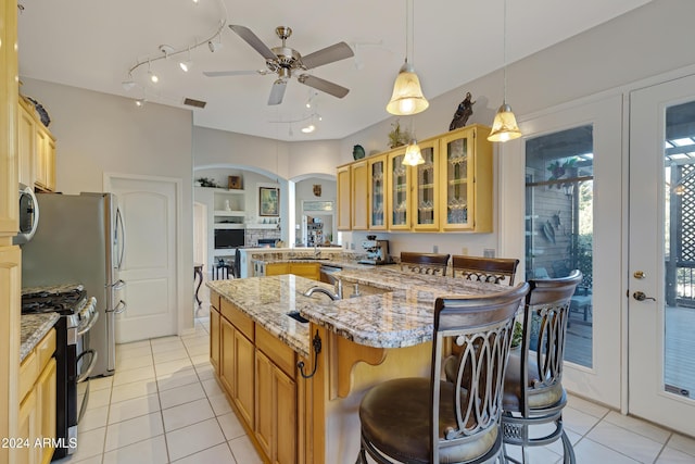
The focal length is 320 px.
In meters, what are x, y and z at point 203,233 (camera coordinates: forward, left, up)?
(9.43, 4.22, -0.03)

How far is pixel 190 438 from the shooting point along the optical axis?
7.00ft

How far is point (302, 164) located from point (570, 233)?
4.23 m

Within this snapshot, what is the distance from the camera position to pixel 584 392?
259 cm

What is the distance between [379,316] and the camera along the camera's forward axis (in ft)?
3.61

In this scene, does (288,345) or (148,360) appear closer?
(288,345)

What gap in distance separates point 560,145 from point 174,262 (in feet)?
14.8

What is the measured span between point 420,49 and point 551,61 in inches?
44.4

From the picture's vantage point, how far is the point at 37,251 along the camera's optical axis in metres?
2.73

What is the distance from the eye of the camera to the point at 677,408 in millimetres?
2145

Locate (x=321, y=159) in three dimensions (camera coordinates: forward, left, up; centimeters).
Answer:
(574, 46, 130)

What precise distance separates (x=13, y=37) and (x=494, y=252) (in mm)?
3517

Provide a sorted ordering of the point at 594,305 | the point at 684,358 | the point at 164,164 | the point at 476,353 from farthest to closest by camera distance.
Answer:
1. the point at 164,164
2. the point at 594,305
3. the point at 684,358
4. the point at 476,353

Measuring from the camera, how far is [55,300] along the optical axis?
224 centimetres

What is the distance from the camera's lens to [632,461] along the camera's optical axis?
6.23 ft

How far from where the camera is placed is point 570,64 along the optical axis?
2.67m

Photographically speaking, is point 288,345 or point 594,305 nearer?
point 288,345

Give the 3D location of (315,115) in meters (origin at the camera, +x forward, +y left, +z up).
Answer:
(4.44, 0.44, 1.60)

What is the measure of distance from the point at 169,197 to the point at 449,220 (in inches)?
137

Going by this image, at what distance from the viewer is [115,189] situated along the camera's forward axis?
12.7 ft

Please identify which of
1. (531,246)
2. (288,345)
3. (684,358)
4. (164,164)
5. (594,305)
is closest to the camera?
(288,345)

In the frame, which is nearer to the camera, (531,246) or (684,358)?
(684,358)

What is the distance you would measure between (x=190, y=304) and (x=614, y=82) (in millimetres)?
4975
